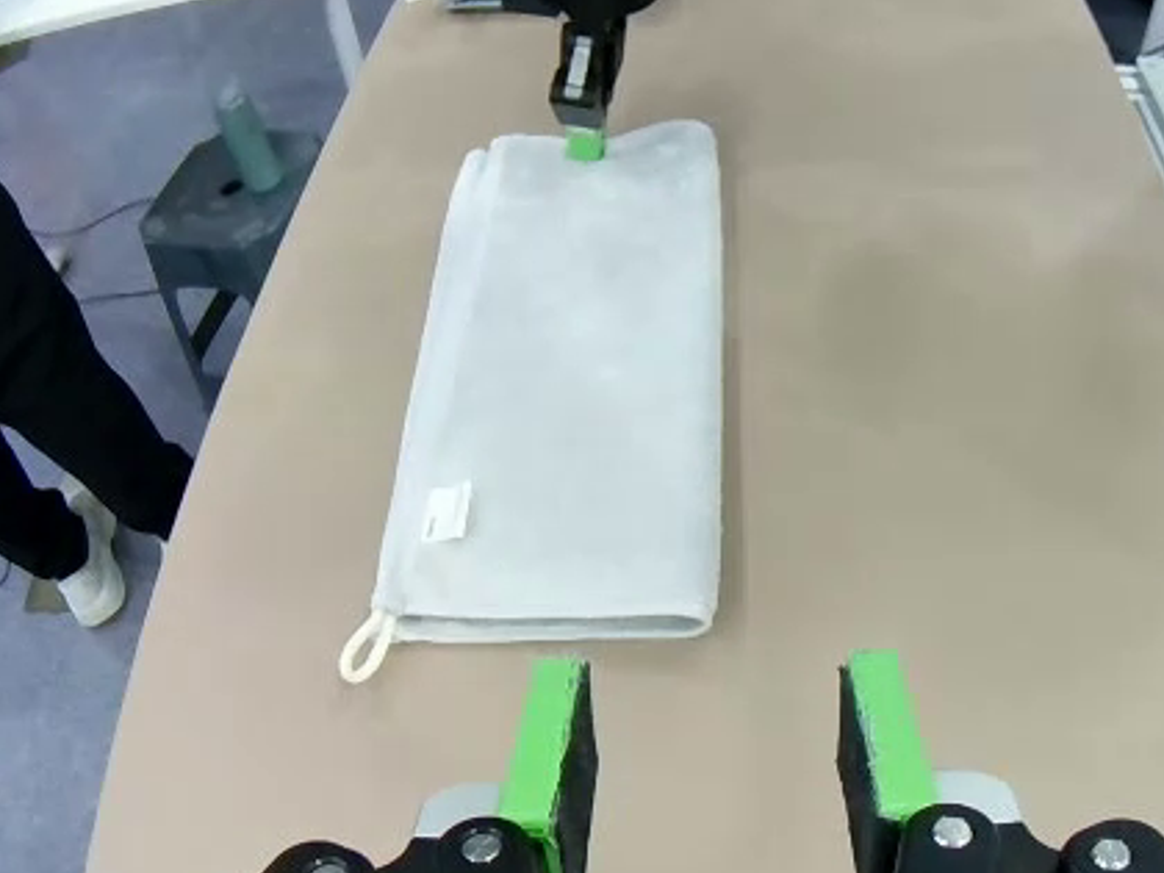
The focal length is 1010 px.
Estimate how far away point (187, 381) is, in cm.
168.6
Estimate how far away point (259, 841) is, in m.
0.400
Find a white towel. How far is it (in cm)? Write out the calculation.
Pixel: (558, 483)
Opposite edges: (411, 401), (721, 401)
Apparent span = 721 - 411 = 310 px
Physical span ≈ 17.0 cm
Depth = focal length * physical span / apparent span = 1010 * 17.0 / 310 = 55.4 cm
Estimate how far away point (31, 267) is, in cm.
91.7
